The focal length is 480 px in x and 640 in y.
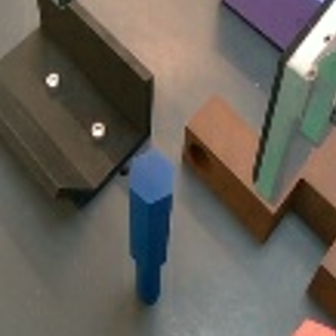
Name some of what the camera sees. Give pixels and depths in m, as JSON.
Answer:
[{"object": "fixture", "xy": [66, 109], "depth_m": 0.352}]

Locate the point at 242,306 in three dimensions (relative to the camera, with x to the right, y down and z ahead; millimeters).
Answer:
(46, 65, 303)

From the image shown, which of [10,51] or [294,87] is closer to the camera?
[294,87]

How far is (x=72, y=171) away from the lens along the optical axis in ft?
1.061

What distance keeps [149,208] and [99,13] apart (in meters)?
0.225

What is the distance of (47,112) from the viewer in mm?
350

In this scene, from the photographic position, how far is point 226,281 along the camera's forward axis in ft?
1.014

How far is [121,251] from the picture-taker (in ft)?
1.034

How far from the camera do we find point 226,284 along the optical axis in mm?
309

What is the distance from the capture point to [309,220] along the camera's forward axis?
12.87 inches

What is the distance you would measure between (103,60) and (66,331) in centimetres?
14.1

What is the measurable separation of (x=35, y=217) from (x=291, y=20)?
0.219m

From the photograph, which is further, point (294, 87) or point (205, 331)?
point (205, 331)

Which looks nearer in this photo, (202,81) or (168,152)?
(168,152)

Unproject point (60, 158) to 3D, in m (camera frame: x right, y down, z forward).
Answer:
(-0.074, -0.005, 0.324)

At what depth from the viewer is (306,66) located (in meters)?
0.107

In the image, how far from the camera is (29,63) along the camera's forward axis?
36.8cm

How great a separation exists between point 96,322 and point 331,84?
22.1 centimetres
